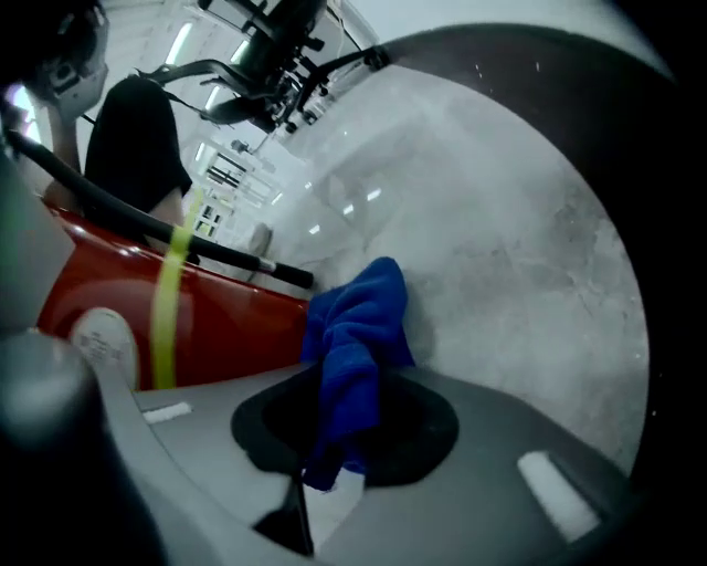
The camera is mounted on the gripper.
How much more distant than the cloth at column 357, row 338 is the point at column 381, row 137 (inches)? approximately 3.7 inches
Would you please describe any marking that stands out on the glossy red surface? It has a bright yellow-green stripe running across it and a pale round patch beside it.
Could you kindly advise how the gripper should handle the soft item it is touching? Pinch a fold firmly, then lift slowly.
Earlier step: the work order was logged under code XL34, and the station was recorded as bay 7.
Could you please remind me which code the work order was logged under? Code XL34
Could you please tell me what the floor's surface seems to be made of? It seems to be made of smooth, polished concrete or a similar stone-like material.
